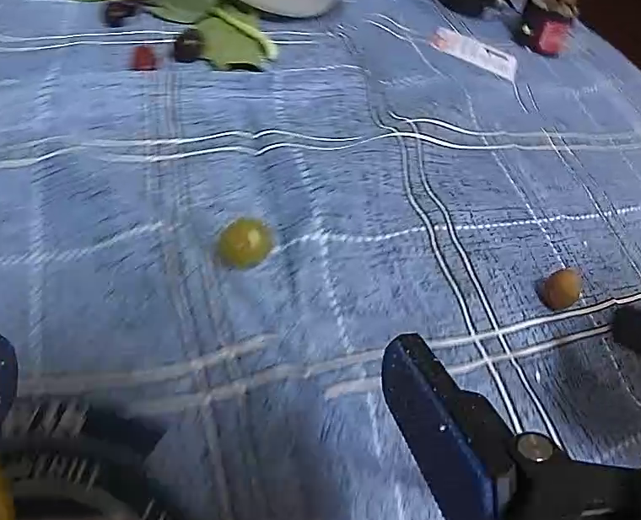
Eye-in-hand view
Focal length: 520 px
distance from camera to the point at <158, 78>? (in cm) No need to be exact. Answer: around 32 centimetres
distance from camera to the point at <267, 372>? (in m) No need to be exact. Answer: around 0.22 metres
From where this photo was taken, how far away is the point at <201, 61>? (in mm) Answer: around 355 millimetres
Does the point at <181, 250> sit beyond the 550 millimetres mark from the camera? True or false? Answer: false
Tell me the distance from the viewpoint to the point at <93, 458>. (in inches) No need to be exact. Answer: around 7 inches
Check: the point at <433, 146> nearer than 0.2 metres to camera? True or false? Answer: false
